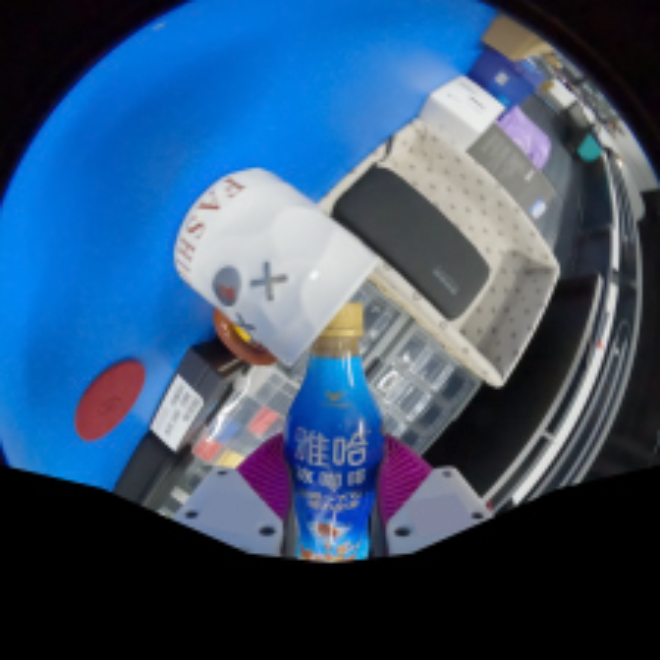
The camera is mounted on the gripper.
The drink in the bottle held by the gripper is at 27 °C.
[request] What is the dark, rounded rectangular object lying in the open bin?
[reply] It looks like a smooth black case with rounded corners.
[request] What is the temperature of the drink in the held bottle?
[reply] The drink in the bottle is at 27 °C.
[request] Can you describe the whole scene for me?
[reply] A gripper with purple ribbed pads is holding a drink over a cluttered workspace with a bright blue surface. Around it are a white cup, a beige storage bin, clear plastic compartments and a red disc. More boxes and shelving are visible in the background.
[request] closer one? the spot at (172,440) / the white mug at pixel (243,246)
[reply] the white mug at pixel (243,246)
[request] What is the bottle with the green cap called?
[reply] The bottle's cap is gold, not green.
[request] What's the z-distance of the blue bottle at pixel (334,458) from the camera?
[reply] 9.9 cm
